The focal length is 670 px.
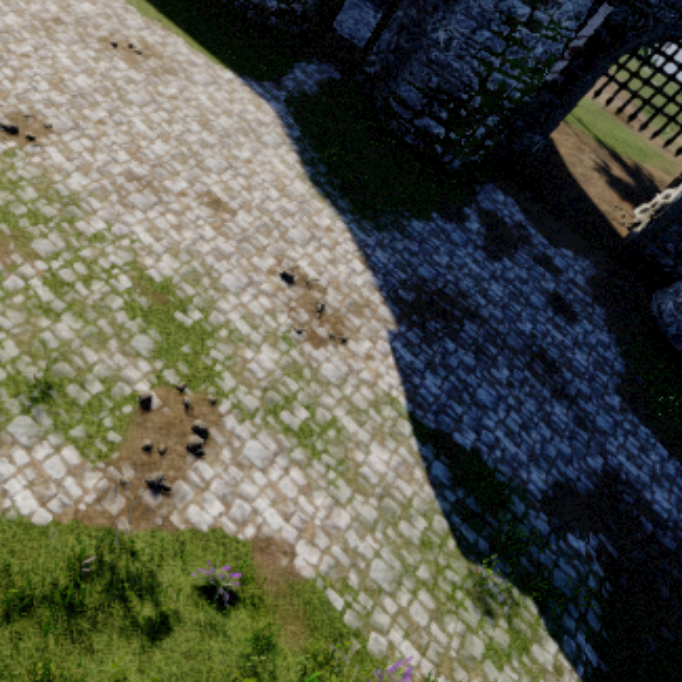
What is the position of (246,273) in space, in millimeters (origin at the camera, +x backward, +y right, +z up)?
(-14324, -2091, 1480)

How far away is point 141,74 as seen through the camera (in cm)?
1696

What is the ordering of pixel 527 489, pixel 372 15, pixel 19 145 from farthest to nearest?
pixel 372 15 → pixel 527 489 → pixel 19 145

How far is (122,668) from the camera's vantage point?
8.42 m

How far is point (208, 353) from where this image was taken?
1247cm

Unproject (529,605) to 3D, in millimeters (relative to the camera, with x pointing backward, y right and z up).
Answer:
(-12924, 3085, -4485)

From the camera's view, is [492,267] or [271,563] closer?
[271,563]

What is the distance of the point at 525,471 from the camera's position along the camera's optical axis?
49.5 ft

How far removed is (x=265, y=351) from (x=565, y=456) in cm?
738

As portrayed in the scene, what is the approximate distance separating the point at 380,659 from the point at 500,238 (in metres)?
14.2

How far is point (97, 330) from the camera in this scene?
11440mm

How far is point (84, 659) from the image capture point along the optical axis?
8323 millimetres

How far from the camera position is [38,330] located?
425 inches

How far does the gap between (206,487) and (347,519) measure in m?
2.55

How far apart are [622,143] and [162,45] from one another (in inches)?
975

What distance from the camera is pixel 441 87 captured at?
21.8 m

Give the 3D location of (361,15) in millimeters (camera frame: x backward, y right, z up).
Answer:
(-28532, 815, 14092)

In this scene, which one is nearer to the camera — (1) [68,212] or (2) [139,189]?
(1) [68,212]

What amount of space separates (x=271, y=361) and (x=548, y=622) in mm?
6496

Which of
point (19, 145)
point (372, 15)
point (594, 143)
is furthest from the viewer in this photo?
point (594, 143)

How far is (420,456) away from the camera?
540 inches

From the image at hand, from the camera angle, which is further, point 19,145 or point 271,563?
point 19,145

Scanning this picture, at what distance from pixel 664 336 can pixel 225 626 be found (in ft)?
58.8
